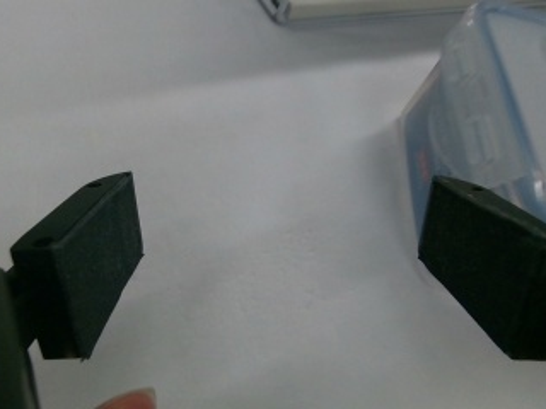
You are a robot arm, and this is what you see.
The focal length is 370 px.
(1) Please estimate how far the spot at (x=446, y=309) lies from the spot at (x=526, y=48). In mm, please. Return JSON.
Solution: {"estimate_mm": 118}
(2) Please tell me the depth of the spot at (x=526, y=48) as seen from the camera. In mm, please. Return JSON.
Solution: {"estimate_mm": 164}
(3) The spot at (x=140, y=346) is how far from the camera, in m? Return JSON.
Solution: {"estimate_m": 0.122}
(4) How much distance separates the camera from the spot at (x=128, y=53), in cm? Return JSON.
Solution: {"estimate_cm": 18.7}
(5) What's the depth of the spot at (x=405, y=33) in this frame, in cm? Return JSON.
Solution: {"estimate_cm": 27.2}
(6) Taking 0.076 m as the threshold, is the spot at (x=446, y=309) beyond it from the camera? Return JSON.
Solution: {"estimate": true}
